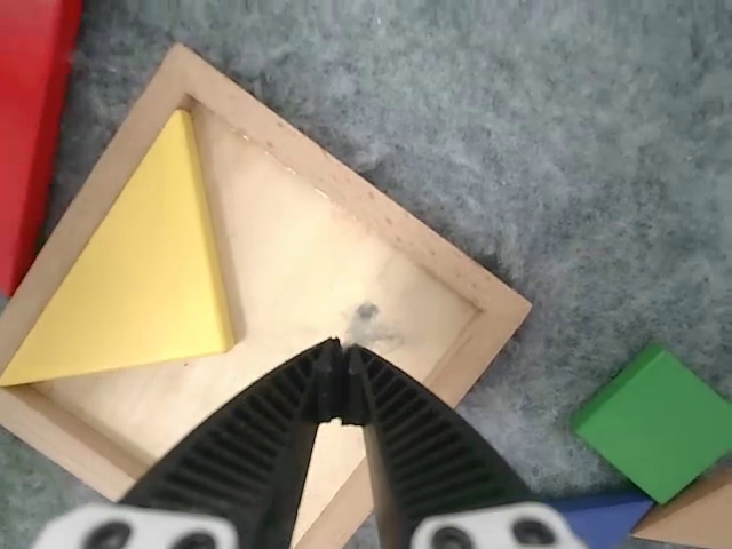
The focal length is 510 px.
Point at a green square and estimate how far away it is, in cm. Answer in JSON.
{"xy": [658, 424], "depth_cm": 15.1}
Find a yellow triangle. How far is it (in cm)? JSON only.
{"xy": [149, 276], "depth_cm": 14.4}
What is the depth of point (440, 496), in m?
0.083
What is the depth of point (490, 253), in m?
0.153
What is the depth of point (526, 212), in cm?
15.1
